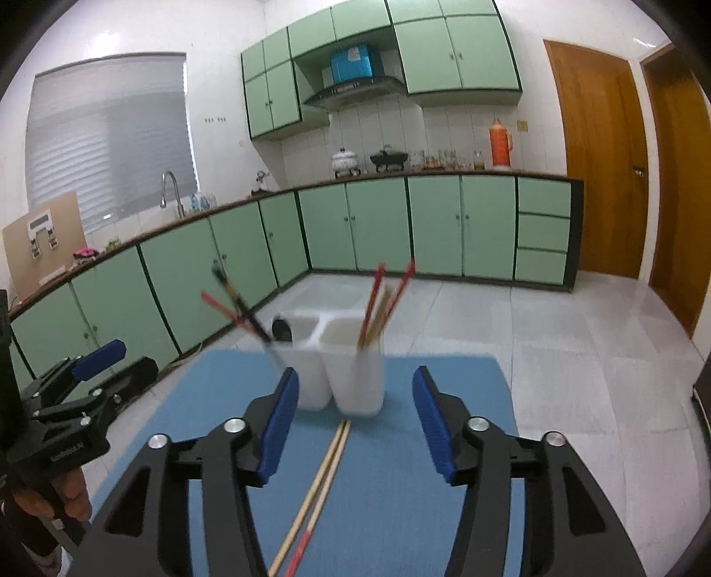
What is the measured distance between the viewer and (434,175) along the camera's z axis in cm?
153.8

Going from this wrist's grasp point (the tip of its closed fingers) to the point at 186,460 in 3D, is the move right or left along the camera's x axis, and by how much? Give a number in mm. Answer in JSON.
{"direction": "left", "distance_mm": 53}

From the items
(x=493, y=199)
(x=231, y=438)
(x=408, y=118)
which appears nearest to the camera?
(x=231, y=438)

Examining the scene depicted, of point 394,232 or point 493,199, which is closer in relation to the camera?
point 493,199

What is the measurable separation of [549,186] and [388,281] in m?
1.296

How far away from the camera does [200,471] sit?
0.062 metres

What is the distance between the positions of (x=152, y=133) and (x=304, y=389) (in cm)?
214.9

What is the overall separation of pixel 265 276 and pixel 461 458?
6.384 ft

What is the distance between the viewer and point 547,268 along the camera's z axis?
4.739 ft

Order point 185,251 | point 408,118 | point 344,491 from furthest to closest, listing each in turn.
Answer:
point 408,118 > point 185,251 > point 344,491

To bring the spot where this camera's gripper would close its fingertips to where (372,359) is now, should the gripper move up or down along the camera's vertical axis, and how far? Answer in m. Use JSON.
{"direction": "down", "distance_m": 0.027}

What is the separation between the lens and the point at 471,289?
5.557ft

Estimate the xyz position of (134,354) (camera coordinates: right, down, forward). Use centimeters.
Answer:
(-114.6, 27.2, 105.3)

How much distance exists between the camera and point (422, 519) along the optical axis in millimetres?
199

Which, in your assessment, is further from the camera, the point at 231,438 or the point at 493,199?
the point at 493,199

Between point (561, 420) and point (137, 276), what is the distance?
6.403ft

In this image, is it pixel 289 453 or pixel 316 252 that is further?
pixel 316 252

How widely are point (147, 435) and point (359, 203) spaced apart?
185.4 cm

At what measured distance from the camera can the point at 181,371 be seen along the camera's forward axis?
49.81 inches

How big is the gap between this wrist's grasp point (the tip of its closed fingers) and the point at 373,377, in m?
0.188

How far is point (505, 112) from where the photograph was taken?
58.37 inches

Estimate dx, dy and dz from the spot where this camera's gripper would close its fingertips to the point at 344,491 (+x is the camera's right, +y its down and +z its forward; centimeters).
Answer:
(-1.3, 16.8, 11.4)

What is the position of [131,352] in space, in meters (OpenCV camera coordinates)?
(-1.151, 0.261, 1.034)

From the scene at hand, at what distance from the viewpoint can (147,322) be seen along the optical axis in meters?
1.122

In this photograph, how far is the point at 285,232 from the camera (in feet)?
6.650

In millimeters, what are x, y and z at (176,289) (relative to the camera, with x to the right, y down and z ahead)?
(-984, -67, 1267)

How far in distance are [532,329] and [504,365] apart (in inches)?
13.74
